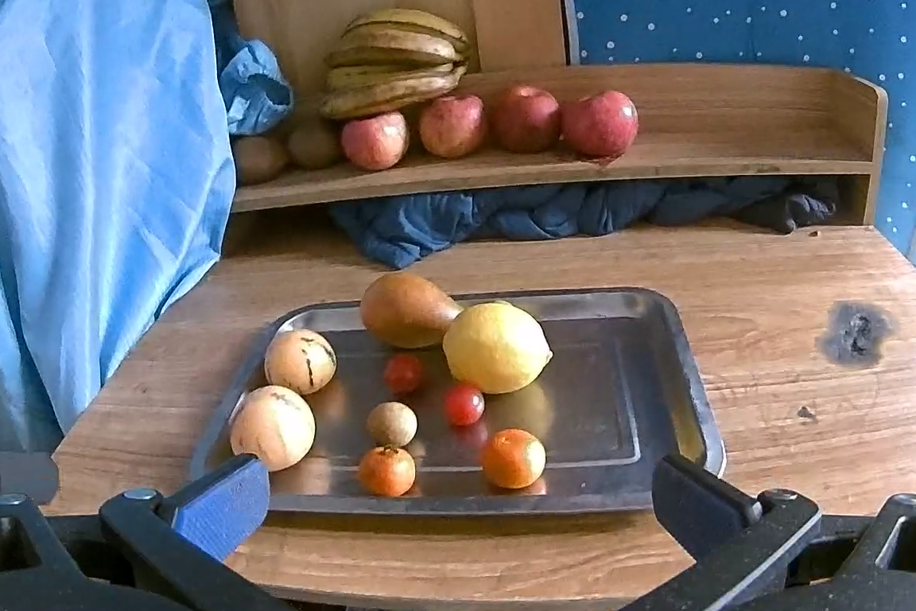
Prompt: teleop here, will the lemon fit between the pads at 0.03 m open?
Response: No.

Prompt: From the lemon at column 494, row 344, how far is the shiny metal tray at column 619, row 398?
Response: About 0.082 m.

